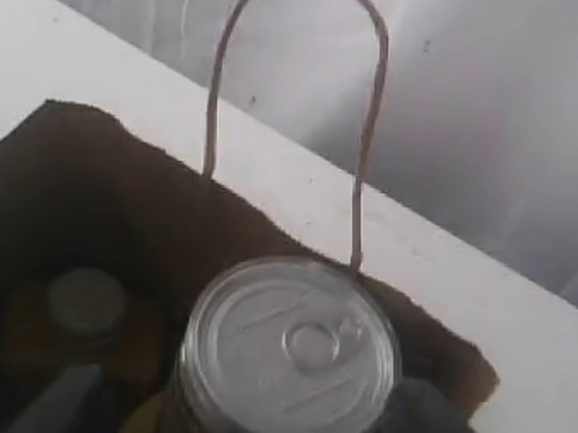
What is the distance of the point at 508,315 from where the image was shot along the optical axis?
666mm

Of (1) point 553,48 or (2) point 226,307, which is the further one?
(1) point 553,48

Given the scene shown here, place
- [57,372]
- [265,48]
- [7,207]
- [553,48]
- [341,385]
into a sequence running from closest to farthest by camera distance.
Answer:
[341,385]
[7,207]
[57,372]
[553,48]
[265,48]

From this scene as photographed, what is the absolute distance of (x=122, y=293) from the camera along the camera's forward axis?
0.426 m

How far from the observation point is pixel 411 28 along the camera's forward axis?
696 millimetres

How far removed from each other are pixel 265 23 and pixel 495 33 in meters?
0.218

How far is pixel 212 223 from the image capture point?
35.3cm

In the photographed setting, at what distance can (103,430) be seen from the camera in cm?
10.6

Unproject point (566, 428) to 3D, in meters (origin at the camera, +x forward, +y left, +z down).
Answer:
(0.613, -0.197, 0.151)

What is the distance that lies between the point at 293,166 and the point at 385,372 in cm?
44.3

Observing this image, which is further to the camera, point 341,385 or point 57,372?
point 57,372

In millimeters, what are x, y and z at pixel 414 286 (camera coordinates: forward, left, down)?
(667, -98, 55)

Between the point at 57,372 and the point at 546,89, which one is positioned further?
the point at 546,89

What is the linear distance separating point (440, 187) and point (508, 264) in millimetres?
102

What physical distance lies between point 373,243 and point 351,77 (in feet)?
0.536

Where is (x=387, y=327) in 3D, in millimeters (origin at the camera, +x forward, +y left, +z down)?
(296, -34, 39)

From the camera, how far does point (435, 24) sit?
68.2 centimetres

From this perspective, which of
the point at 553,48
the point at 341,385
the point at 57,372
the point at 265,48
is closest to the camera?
the point at 341,385

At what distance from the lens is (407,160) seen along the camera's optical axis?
2.583 ft

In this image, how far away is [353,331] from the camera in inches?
11.49

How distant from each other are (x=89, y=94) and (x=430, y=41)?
11.43 inches

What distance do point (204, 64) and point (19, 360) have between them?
49.9 centimetres

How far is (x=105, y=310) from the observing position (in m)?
0.417
